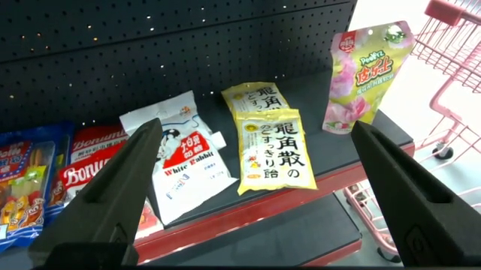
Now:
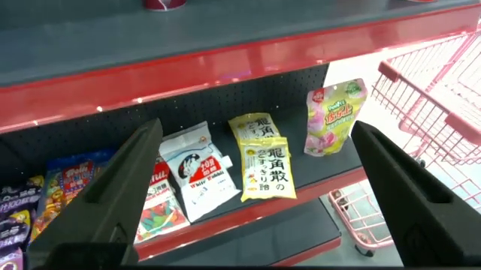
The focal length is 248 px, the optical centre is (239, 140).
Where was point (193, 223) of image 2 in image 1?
[168, 226]
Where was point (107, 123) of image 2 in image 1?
[51, 89]
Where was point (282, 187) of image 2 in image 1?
[297, 174]
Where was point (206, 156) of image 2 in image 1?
[189, 132]
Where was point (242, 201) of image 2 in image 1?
[239, 193]
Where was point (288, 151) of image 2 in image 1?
[301, 127]
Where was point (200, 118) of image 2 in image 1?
[183, 87]
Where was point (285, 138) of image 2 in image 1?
[296, 110]
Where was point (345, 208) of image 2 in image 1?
[365, 203]
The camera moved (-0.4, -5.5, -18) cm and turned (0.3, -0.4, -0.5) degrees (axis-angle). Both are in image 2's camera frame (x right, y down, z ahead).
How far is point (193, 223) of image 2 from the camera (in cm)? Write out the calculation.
In image 1: (168, 226)
Lens distortion: small
Without the rotation = (168, 226) rotated by (-0.3, 0.4, 0.5) degrees = (169, 227)
Disparity in x = 169 − 193 = -24 px
Pixels from centre = 169 − 239 = -70 px
Depth = (focal length × move right − pixels from centre × move ahead) ÷ disparity = (248 × (-0.4) − (-70) × (-18)) ÷ (-24) = (-99.2 − 1260) ÷ (-24) = -1359.2 ÷ (-24) = 56.6 cm
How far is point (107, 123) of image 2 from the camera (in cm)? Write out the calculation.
In image 1: (51, 89)
Lens distortion: small
Without the rotation = (51, 89) rotated by (-0.3, 0.4, 0.5) degrees = (54, 89)
Disparity in x = 54 − 107 = -53 px
Pixels from centre = 54 − 239 = -185 px
Depth = (focal length × move right − pixels from centre × move ahead) ÷ disparity = (248 × (-0.4) − (-185) × (-18)) ÷ (-53) = (-99.2 − 3330) ÷ (-53) = -3429.2 ÷ (-53) = 64.7 cm
